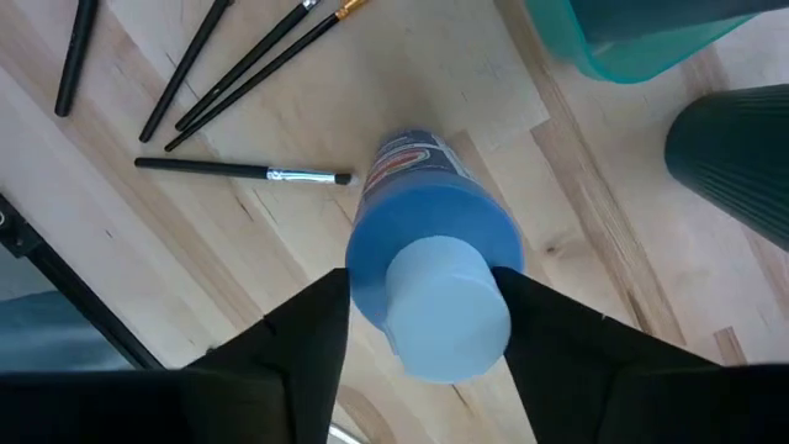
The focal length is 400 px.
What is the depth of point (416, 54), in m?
0.217
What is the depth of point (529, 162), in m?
0.232
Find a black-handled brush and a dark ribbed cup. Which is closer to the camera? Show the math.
Black-handled brush: pixel (242, 172), depth ≈ 23.9 cm
Dark ribbed cup: pixel (732, 157), depth ≈ 17.0 cm
Depths: 17.0 < 23.9
Answer: dark ribbed cup
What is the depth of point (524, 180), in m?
0.236
